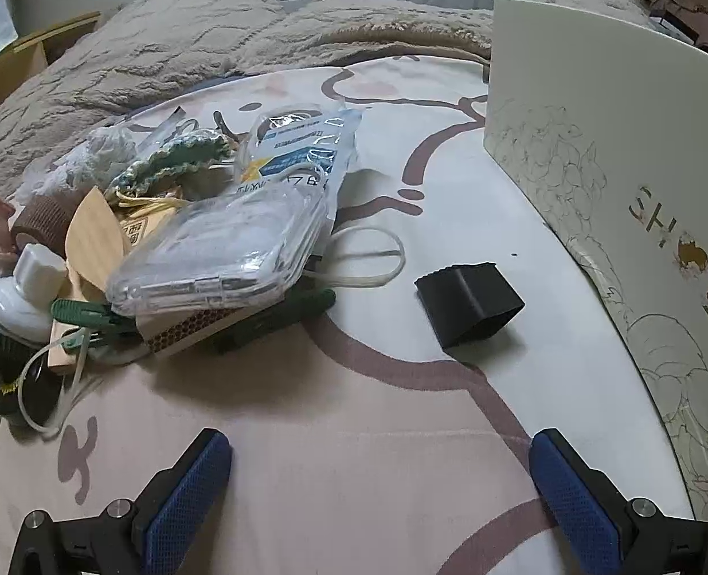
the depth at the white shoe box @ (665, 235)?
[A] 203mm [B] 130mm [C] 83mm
[C]
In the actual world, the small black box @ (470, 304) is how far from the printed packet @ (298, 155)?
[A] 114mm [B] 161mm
[A]
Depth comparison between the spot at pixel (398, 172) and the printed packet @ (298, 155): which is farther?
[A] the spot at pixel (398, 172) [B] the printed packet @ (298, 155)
[A]
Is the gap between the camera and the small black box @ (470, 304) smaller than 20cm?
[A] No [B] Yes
[B]
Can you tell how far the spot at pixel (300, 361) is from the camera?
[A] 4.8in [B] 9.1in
[A]
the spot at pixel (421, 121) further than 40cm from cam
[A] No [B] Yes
[A]
